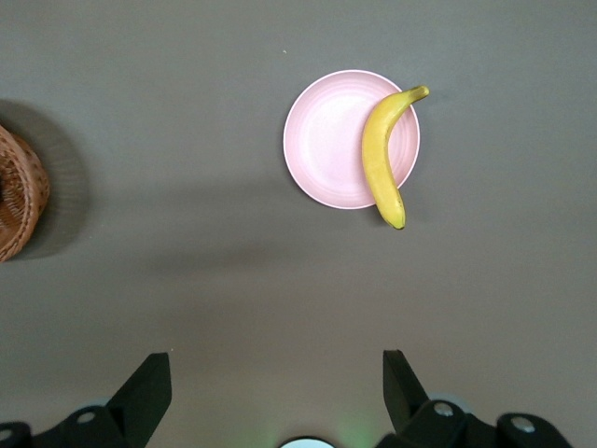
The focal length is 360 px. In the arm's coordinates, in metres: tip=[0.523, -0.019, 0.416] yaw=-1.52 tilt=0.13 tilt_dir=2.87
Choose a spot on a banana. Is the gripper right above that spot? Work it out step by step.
Banana: at (388, 111)
Spot straight below the gripper: (301, 200)
Gap right in the picture ≈ 0.122 m
Gap up in the picture ≈ 0.130 m
Picture right, in the arm's axes = (cos(yaw), sin(yaw)) = (cos(-1.52), sin(-1.52)) = (0.051, -0.999)
Picture up, in the arm's axes = (-sin(yaw), cos(yaw)) = (0.999, 0.051)
Move = gap right × picture right + gap up × picture up = 0.122 × (0.051, -0.999) + 0.130 × (0.999, 0.051) = (0.136, -0.115) m
Target = tip + move = (0.523, -0.019) + (0.136, -0.115) = (0.659, -0.134) m
Length of the move = √(0.136² + (-0.115)²) = 0.178 m
Lined up (within 0.02 m)? 0.178 ≥ 0.02, so no
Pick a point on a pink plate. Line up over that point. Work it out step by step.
Pink plate: at (328, 116)
Spot straight below the gripper: (301, 200)
Gap right in the picture ≈ 0.041 m
Gap up in the picture ≈ 0.126 m
Picture right, in the arm's axes = (cos(yaw), sin(yaw)) = (cos(-1.52), sin(-1.52)) = (0.051, -0.999)
Picture up, in the arm's axes = (-sin(yaw), cos(yaw)) = (0.999, 0.051)
Move = gap right × picture right + gap up × picture up = 0.041 × (0.051, -0.999) + 0.126 × (0.999, 0.051) = (0.128, -0.035) m
Target = tip + move = (0.523, -0.019) + (0.128, -0.035) = (0.651, -0.054) m
Length of the move = √(0.128² + (-0.035)²) = 0.133 m
Lined up already (within 0.02 m)? 0.133 ≥ 0.02, so no
